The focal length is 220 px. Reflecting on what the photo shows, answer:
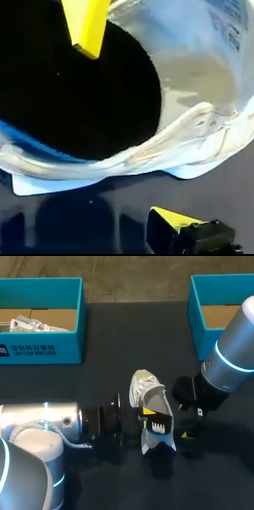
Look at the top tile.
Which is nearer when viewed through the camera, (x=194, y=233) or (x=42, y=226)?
(x=194, y=233)

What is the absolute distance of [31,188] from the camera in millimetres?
161

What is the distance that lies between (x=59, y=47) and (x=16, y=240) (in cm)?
16.4

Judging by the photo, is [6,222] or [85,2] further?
[6,222]

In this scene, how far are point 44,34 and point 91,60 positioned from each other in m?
0.028

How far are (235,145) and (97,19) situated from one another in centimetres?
15.1

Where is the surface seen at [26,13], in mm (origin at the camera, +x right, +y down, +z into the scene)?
(-37, -46, 72)

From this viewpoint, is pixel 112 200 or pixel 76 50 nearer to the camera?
pixel 76 50

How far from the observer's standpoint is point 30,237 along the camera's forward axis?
15.8cm

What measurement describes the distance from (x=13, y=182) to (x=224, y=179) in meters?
0.205

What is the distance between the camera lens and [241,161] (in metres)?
0.226

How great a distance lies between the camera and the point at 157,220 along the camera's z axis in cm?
10.8

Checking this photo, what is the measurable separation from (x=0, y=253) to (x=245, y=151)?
0.275 metres

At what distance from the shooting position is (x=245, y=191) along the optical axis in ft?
0.711

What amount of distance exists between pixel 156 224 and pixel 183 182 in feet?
0.334

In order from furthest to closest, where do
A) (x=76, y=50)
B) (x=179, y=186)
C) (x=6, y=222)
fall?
(x=179, y=186), (x=6, y=222), (x=76, y=50)

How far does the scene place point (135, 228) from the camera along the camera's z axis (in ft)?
0.595

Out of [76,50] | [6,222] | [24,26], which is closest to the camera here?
[24,26]

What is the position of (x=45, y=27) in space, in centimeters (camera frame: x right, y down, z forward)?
(-3.2, -4.2, 8.0)

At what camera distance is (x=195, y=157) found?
0.526ft

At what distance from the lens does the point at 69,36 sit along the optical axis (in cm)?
8.9

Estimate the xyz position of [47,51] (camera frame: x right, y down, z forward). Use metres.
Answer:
(-0.030, -0.031, 0.079)

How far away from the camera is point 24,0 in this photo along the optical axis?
72 mm
